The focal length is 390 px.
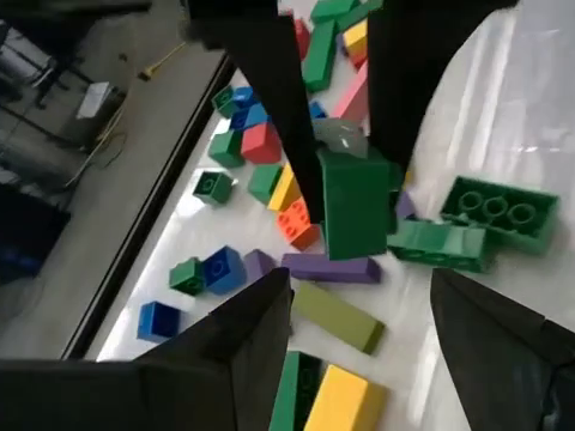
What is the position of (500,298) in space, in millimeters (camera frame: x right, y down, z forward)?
(45, 18, 79)

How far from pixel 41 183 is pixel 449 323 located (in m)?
3.54

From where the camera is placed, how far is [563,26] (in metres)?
0.29

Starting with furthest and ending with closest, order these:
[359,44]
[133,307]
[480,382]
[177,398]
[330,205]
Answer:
1. [133,307]
2. [359,44]
3. [330,205]
4. [480,382]
5. [177,398]

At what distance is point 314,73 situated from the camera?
0.41 metres

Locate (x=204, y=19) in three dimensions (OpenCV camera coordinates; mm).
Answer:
(-20, -48, 97)

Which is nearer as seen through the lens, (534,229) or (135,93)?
(534,229)

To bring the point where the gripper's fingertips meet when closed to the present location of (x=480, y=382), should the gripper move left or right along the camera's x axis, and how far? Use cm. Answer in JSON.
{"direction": "right", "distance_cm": 2.0}

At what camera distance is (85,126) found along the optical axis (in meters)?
3.26

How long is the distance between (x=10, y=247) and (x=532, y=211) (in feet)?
10.11

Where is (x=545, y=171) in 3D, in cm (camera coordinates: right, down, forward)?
(17.4, -3.0, 24.9)

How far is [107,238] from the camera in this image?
2407 mm

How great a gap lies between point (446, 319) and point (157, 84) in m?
3.39

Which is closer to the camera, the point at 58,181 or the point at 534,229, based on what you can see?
the point at 534,229

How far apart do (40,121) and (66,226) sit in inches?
41.57

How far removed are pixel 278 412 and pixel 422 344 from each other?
10.2cm

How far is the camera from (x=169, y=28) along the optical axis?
353.3 centimetres

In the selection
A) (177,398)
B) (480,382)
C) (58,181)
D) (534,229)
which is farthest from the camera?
(58,181)

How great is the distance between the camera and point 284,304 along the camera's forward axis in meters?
0.09

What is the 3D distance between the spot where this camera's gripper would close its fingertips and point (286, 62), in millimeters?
65

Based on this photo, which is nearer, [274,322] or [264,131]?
[274,322]

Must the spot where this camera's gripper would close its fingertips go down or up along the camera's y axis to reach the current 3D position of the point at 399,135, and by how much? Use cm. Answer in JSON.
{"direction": "up", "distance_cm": 4.7}

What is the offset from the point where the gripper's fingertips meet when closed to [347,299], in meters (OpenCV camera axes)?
(0.028, 0.043, 0.179)

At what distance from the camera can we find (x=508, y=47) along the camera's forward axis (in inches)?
12.18

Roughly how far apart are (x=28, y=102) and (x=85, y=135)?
1.570ft

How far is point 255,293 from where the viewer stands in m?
0.09

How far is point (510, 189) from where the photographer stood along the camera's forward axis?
233mm
